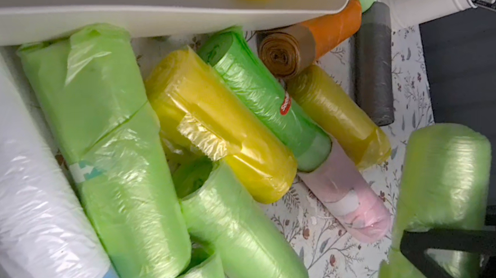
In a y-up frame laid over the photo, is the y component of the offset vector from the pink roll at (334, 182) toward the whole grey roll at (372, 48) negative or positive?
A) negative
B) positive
B) positive
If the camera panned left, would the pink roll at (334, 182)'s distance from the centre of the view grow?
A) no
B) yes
B) yes
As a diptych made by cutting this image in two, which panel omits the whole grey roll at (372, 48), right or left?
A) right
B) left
B) left
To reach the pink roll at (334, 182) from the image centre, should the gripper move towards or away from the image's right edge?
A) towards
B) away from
A) towards
